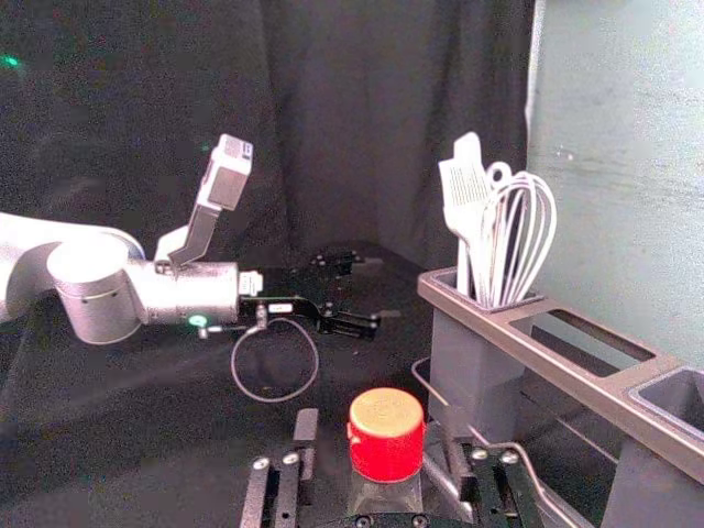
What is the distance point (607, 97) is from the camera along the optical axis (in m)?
0.723

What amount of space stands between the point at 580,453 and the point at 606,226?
526 millimetres

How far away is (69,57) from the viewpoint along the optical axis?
63.3cm

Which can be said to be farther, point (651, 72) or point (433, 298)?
point (651, 72)

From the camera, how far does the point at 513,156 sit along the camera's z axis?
33.62 inches

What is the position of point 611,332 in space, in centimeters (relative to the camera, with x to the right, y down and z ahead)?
(14.7, 3.8, 24.4)

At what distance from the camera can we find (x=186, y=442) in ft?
1.265

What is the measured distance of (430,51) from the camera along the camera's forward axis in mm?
798

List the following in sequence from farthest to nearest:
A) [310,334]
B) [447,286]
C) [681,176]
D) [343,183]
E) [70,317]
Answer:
[343,183]
[681,176]
[310,334]
[70,317]
[447,286]

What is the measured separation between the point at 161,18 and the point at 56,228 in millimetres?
427

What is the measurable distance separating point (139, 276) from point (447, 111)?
682mm

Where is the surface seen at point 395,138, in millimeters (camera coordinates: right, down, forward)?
(87, -250, 850)

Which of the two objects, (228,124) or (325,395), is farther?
(228,124)

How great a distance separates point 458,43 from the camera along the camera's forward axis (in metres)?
0.806

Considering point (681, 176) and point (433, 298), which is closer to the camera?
point (433, 298)

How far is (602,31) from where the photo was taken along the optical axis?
710 millimetres

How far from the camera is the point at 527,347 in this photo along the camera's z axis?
0.232 m

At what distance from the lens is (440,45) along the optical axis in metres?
0.799

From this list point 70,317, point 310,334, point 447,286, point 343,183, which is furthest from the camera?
point 343,183

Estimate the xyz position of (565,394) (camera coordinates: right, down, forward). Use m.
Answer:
(0.221, 0.133, 0.444)

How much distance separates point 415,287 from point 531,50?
512 mm

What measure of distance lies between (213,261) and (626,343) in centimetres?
70.9

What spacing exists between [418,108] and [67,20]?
0.582 m
